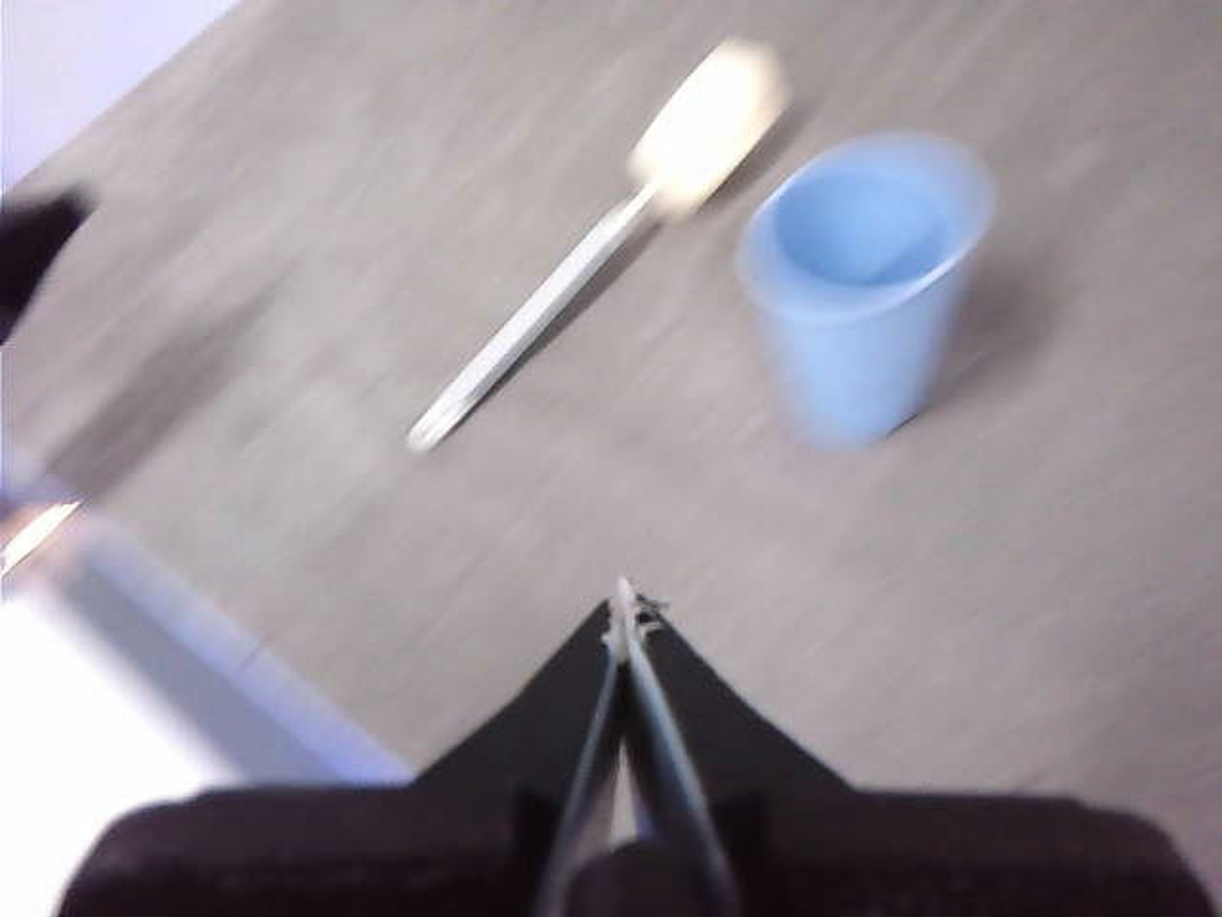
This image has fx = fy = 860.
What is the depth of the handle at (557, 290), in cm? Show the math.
Physical span ≈ 20.6 cm
Edge pixels: (412, 448), (652, 188)
Span in pixels = √((652 − 412)² + (448 − 188)²) = 354 px
Distance = focal length × physical span ÷ span in pixels = 860 × 20.6 ÷ 354 = 50.0 cm
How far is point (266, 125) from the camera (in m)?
0.698
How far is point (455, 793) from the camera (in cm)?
5.8
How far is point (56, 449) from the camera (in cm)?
54.1
